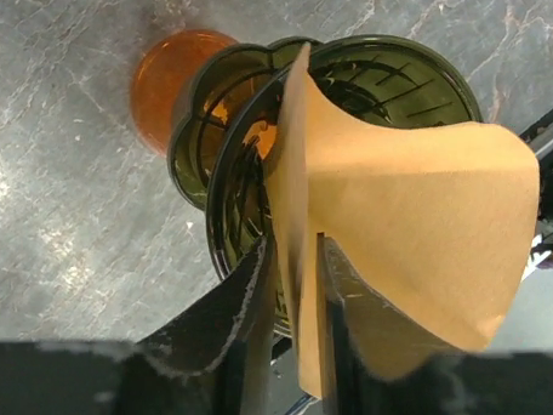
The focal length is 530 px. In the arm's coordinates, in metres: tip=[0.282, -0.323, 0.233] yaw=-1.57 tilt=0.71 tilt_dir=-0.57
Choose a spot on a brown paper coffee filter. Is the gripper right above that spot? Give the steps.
Brown paper coffee filter: at (422, 194)
Spot straight below the gripper: (264, 222)
Gap right in the image ≈ 0.036 m
Gap up in the image ≈ 0.014 m
Image right, in the arm's axes = (cos(yaw), sin(yaw)) = (cos(-1.57), sin(-1.57)) = (0.001, -1.000)
Image up, in the arm's axes = (-sin(yaw), cos(yaw)) = (1.000, 0.001)
Move = gap right · image right + gap up · image up = 0.036 · (0.001, -1.000) + 0.014 · (1.000, 0.001) = (0.014, -0.036) m
New position = tip + move = (0.282, -0.323) + (0.014, -0.036) = (0.296, -0.359) m
Length of the move = √(0.014² + (-0.036)²) = 0.039 m
Lined up (within 0.02 m)? 0.039 ≥ 0.02, so no
